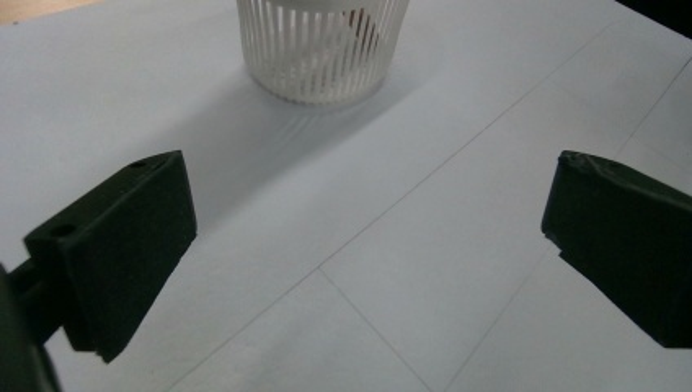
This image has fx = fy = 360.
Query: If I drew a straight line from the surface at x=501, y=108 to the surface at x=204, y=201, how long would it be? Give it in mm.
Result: The direct distance between the surface at x=501, y=108 and the surface at x=204, y=201 works out to 257 mm.
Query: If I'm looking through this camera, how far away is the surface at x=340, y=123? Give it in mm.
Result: The surface at x=340, y=123 is at a depth of 271 mm.
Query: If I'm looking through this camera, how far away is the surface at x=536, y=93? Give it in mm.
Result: The camera is separated from the surface at x=536, y=93 by 332 mm.
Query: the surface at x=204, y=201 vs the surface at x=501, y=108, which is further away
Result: Between the surface at x=204, y=201 and the surface at x=501, y=108, the object deeper in the scene is the surface at x=501, y=108.
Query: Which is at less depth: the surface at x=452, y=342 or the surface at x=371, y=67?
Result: Weighing the surface at x=452, y=342 against the surface at x=371, y=67 for camera distance, the nearer is the surface at x=452, y=342.
